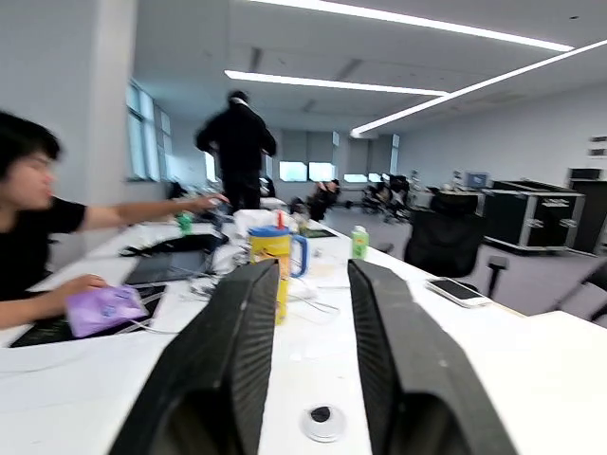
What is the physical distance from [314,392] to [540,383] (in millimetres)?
346

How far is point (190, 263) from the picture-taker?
1.014m

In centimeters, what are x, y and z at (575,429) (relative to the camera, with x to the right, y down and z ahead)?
(33.4, 22.9, 35.2)

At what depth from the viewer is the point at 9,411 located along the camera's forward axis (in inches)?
14.70

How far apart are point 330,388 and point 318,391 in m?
0.020

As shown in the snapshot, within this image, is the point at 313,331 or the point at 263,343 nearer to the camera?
the point at 263,343

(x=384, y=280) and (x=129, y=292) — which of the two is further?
(x=129, y=292)

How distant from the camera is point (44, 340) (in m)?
0.550

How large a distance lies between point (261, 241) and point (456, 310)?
19.20 inches

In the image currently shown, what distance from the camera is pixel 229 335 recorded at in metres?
0.061

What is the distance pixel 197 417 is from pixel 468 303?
30.37 inches

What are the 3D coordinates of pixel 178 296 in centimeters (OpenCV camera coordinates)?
(-34.7, 12.9, 76.3)

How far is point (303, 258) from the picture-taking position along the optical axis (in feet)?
2.114

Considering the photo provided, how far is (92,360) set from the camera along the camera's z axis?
1.617 feet

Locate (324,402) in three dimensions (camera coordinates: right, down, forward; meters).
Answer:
(0.021, 0.216, 0.401)

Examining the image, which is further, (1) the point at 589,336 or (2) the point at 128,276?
(2) the point at 128,276

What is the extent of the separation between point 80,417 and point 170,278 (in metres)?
0.538

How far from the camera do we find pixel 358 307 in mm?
83

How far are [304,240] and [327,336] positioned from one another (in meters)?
0.209

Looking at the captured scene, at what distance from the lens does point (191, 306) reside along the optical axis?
705 mm

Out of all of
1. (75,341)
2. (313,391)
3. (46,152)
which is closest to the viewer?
(313,391)

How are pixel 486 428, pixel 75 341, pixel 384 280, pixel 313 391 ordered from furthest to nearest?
pixel 75 341 → pixel 313 391 → pixel 384 280 → pixel 486 428

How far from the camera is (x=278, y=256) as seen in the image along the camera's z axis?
57.1 centimetres
